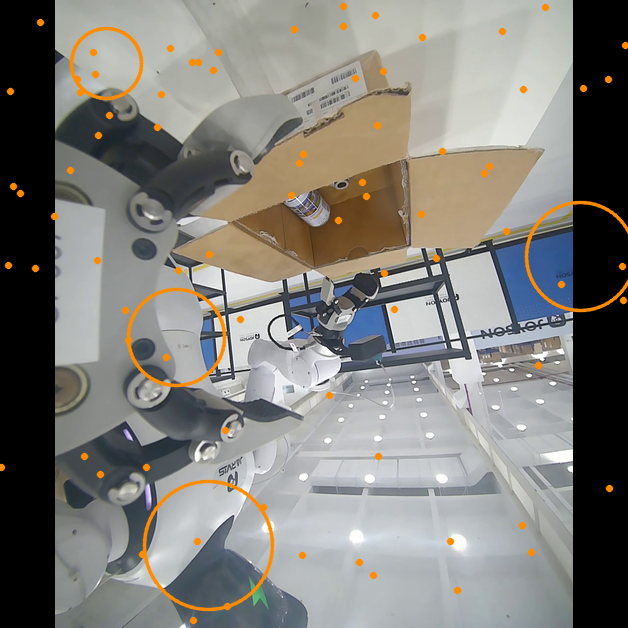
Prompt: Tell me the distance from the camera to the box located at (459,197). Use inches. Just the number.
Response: 11.2

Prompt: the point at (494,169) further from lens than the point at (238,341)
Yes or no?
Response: no

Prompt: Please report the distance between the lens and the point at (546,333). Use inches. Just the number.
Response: 104.7

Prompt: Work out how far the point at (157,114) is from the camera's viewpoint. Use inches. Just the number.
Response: 12.0

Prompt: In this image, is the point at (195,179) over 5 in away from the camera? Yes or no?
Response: no

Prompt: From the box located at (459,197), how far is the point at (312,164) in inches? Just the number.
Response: 8.0

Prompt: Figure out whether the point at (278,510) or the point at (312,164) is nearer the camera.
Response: point at (312,164)

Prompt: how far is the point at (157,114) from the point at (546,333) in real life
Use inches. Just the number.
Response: 154.2

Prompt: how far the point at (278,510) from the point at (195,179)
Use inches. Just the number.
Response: 225.3

